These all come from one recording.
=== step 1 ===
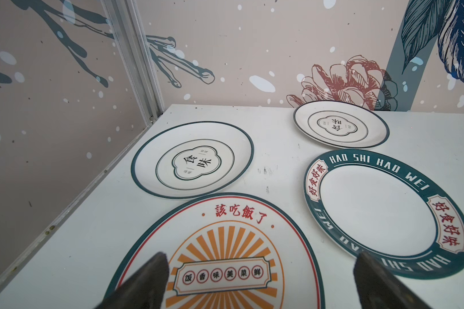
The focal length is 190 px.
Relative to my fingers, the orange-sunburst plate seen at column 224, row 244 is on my left.
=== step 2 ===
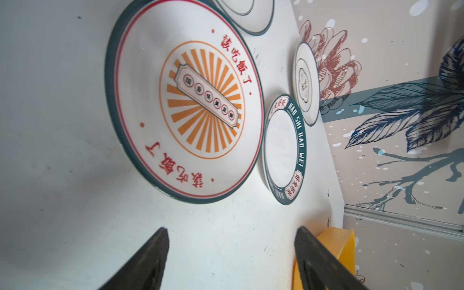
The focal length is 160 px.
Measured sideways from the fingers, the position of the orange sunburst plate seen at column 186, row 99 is 4 cm to the left.
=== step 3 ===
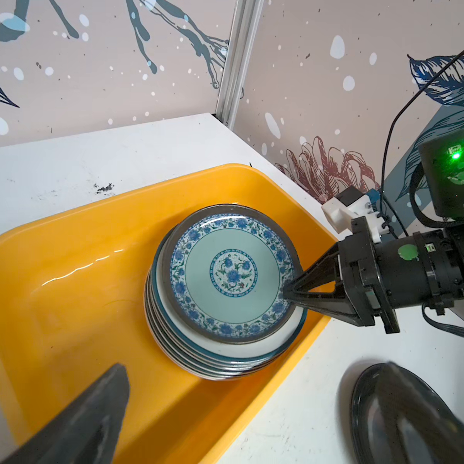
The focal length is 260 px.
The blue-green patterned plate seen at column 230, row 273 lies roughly 21 cm from the fingertips.
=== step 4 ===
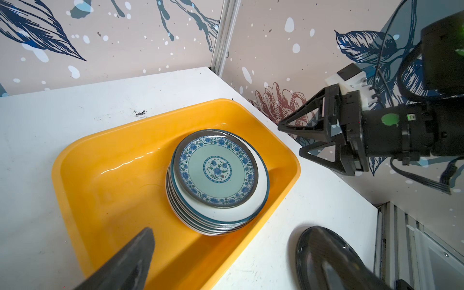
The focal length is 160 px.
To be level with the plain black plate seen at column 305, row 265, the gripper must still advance 9 cm.
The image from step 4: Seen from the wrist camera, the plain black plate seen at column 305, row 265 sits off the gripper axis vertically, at 21 cm down.
